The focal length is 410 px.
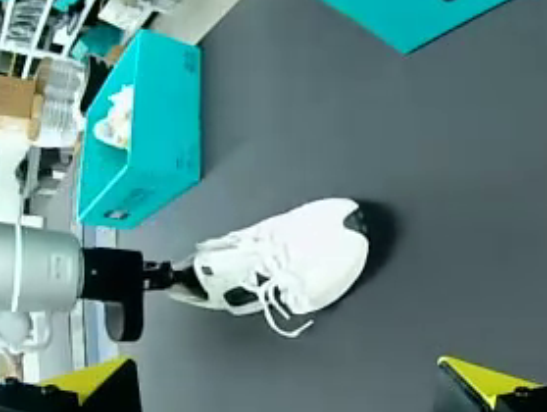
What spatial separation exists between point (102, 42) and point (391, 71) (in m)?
3.933

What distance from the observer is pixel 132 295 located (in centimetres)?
47.0

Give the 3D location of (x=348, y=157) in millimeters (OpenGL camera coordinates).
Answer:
(85, 55, -464)

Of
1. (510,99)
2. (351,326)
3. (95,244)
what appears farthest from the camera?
(95,244)

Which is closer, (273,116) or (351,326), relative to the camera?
(351,326)

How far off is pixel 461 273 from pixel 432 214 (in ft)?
0.211

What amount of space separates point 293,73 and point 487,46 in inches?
11.35

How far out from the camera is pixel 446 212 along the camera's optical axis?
36.0 centimetres

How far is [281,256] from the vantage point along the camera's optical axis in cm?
43.6

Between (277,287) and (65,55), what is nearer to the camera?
(277,287)

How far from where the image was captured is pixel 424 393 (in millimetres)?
346

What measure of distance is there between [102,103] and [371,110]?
0.740m

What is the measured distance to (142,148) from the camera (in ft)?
2.161

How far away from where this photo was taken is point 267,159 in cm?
57.9

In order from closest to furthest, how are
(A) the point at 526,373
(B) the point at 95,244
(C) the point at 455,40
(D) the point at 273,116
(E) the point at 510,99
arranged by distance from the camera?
(A) the point at 526,373 → (E) the point at 510,99 → (C) the point at 455,40 → (D) the point at 273,116 → (B) the point at 95,244

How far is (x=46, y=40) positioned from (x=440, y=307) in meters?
4.442

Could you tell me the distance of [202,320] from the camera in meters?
0.665

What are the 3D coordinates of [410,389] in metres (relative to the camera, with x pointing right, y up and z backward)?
(0.133, -0.179, -0.358)

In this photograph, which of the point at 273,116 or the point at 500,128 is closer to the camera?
the point at 500,128

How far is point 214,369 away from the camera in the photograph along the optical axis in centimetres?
62.2

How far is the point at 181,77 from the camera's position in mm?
757

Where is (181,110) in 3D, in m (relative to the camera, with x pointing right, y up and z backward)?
(-0.170, 0.176, -0.734)

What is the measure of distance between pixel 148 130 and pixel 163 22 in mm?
3121
